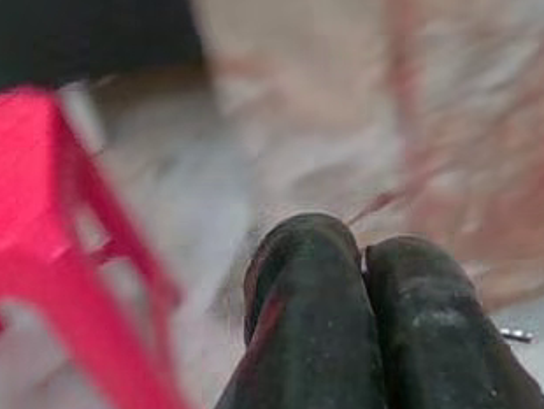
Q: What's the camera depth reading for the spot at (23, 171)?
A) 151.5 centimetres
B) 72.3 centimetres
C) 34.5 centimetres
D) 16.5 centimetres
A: B
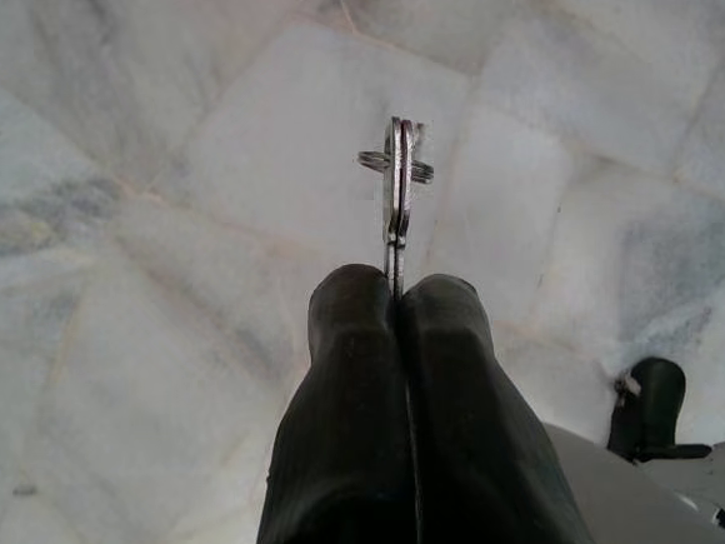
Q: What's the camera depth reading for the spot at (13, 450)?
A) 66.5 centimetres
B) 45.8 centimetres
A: A
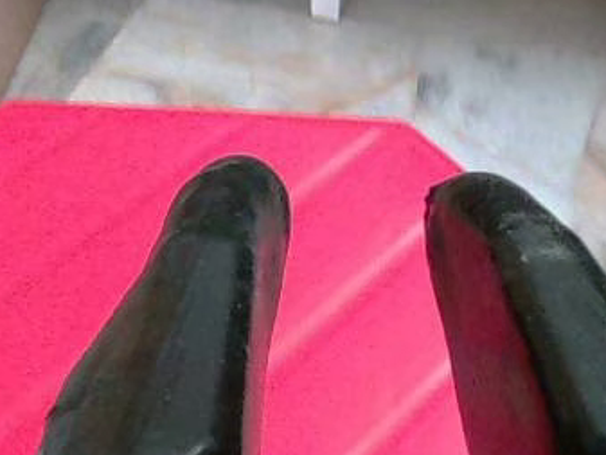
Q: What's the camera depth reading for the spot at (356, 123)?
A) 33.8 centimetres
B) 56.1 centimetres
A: A
